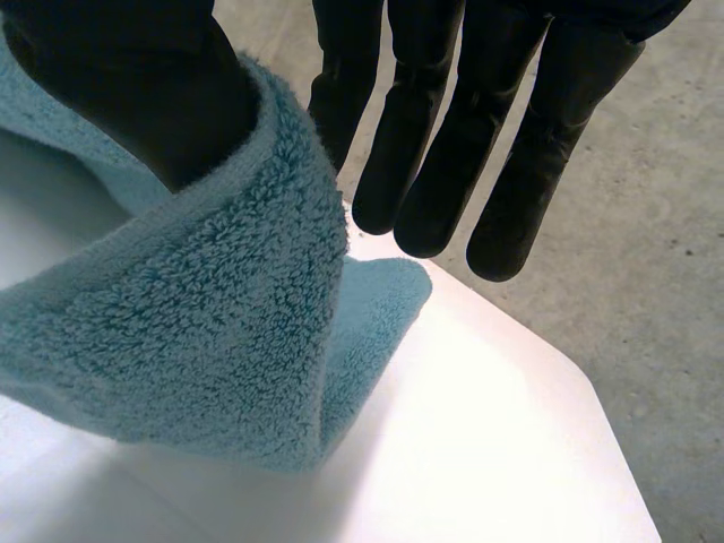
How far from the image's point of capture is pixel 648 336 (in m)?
0.619

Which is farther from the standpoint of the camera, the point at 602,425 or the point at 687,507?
the point at 687,507

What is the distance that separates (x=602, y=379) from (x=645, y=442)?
0.119 meters

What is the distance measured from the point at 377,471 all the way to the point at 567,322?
0.499 metres

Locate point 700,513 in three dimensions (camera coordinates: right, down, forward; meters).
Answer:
(0.514, 0.368, 0.664)

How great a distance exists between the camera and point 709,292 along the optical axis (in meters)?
0.585

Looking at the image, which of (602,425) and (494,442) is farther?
(602,425)

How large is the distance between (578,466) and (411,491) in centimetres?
21.3

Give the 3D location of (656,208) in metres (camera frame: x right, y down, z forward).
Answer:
(0.390, -0.077, 0.577)

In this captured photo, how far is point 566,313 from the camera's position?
64.2 centimetres

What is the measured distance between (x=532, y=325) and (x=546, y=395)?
8.00 inches

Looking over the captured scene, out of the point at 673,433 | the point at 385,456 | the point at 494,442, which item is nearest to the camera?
the point at 385,456

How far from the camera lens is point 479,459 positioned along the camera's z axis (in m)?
0.300

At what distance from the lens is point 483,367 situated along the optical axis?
1.421ft

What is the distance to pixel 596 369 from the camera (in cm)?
65.0

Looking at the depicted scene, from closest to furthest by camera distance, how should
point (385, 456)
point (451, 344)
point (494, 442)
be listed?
point (385, 456)
point (494, 442)
point (451, 344)

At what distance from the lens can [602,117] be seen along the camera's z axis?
568 mm

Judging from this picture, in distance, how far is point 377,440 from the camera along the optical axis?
0.860 feet

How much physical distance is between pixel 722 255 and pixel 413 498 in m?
0.569

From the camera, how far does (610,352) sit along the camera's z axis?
63.9 cm

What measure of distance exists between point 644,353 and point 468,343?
1.100 feet

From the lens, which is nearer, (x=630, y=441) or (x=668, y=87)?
(x=668, y=87)

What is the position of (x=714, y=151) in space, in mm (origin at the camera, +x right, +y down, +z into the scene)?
(440, -144, 545)
